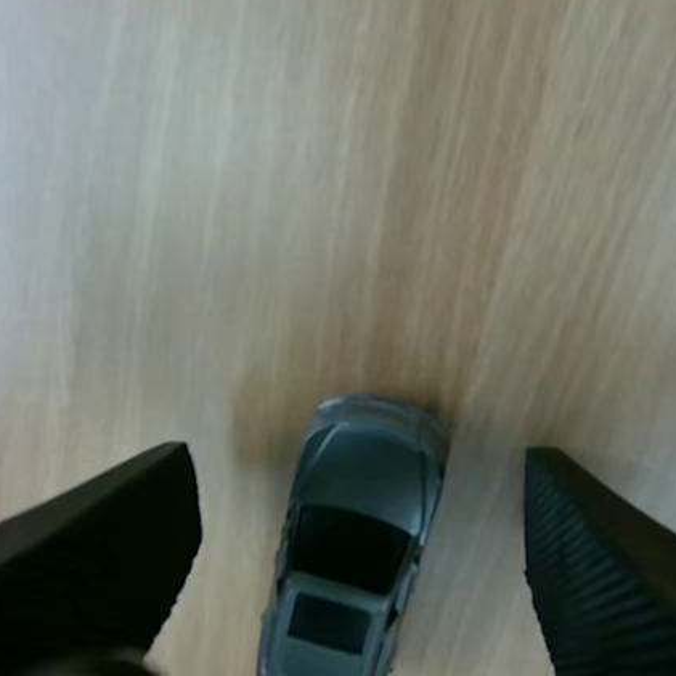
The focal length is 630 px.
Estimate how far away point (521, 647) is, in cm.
11.7
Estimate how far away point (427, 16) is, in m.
0.085
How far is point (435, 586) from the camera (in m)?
0.116
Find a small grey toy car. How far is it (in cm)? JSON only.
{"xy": [373, 458], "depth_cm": 9.6}
